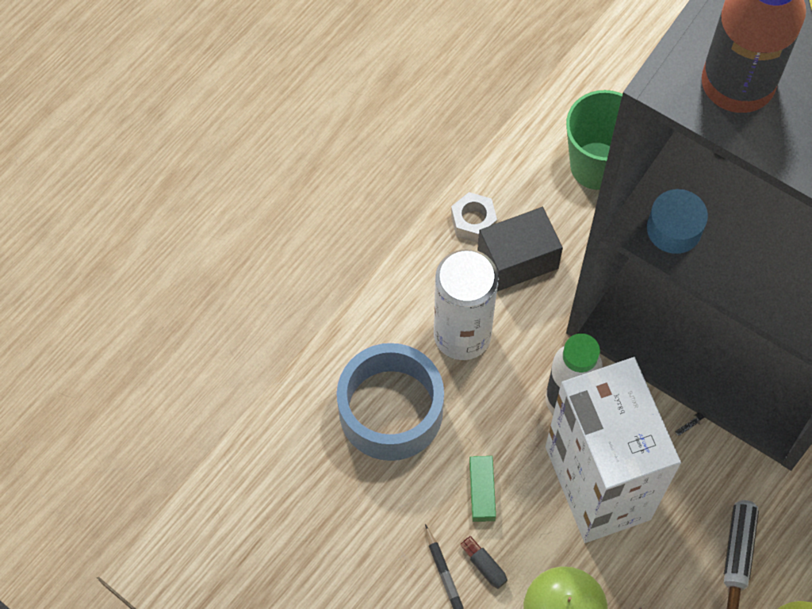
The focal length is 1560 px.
How far does the camera sit from the spot at [543, 223]? (in metres) Answer in JSON.
Answer:
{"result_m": 1.42}
The spot at [662, 476] and the bolt seen at [691, 424]: distance? (in metres) Answer in JSON.
Answer:
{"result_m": 0.17}
What is the depth value of the bolt seen at [691, 424]? (in metres) Answer in JSON.
Answer:
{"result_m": 1.39}
Is the block seen at [521, 247] or the spot at [316, 23] the nearer one? Answer in JSON.
Answer:
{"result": "block seen at [521, 247]"}
How far from the plug seen at [484, 563] is the block seen at [521, 247]? (in metres) Answer in JSON.
Answer:
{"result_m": 0.29}
The plug seen at [484, 563] closer than 0.6 meters to the lens? Answer in JSON.
Answer:
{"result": false}
